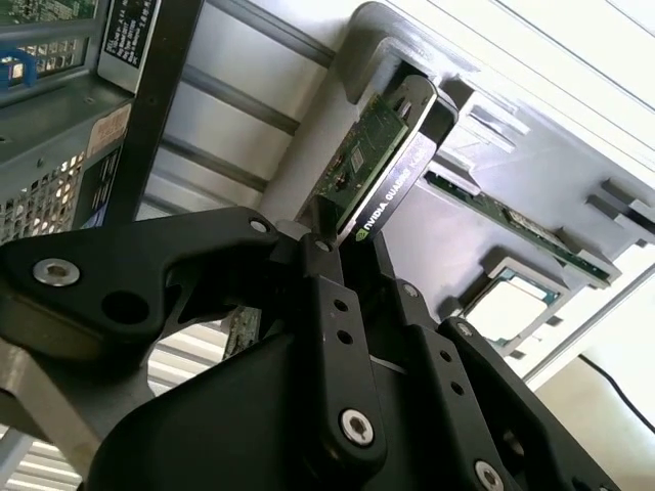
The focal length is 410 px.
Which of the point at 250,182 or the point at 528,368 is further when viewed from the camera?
the point at 528,368

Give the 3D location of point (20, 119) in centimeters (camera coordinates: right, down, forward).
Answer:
(-9.8, -4.0, 12.8)

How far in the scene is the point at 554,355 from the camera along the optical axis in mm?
316

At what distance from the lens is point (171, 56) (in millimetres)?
183

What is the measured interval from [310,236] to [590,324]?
0.276 m

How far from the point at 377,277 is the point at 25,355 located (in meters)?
0.088

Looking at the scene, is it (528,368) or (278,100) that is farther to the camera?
(528,368)

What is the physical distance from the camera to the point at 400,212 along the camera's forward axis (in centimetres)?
24.0

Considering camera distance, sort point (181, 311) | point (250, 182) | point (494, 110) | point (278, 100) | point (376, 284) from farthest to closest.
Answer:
1. point (250, 182)
2. point (278, 100)
3. point (494, 110)
4. point (376, 284)
5. point (181, 311)

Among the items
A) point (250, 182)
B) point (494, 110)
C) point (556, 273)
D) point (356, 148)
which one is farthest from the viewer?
point (556, 273)

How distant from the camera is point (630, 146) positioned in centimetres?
22.7

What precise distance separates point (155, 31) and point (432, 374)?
182mm

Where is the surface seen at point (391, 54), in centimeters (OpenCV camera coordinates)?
(2.5, -7.4, 15.7)

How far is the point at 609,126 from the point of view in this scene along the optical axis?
22.0 cm

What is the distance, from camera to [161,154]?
0.226 meters

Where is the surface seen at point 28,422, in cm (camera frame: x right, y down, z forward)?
(-5.0, 3.0, 6.7)

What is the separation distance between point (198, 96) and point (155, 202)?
0.070 m

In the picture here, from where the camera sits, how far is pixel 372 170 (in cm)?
12.7

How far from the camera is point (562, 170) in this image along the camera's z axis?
22.6 centimetres

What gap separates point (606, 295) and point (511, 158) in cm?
14.0

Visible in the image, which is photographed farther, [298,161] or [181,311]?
[298,161]

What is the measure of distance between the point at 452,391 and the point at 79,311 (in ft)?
0.226

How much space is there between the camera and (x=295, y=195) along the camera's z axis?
0.769 feet
